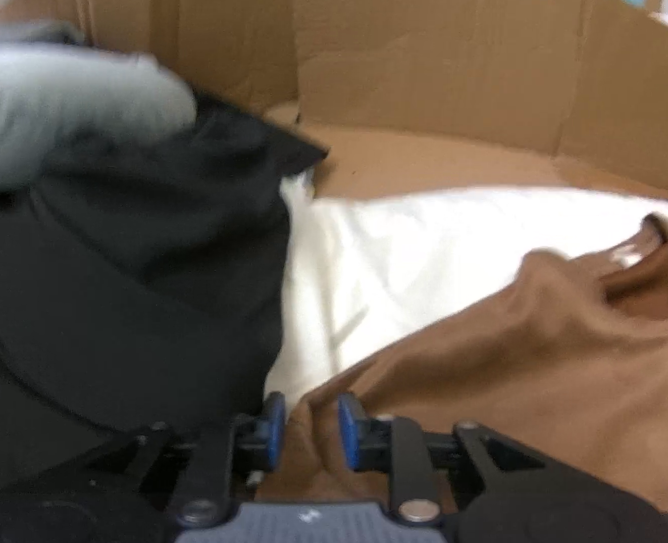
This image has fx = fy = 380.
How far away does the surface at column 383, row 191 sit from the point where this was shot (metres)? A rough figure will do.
The camera is 0.33 m from the surface at column 383, row 191.
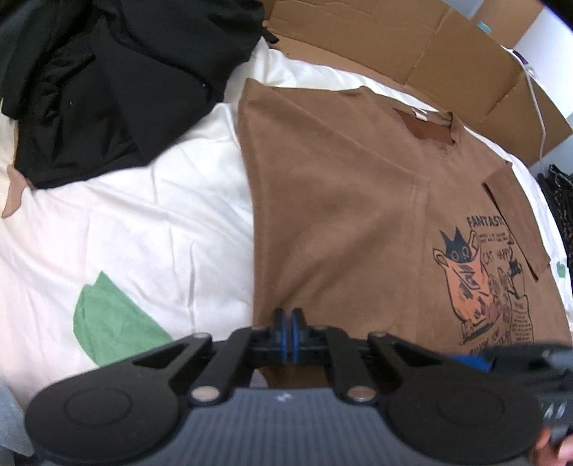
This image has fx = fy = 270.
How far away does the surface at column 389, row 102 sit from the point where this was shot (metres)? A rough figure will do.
The camera is 0.28 m from the surface at column 389, row 102.
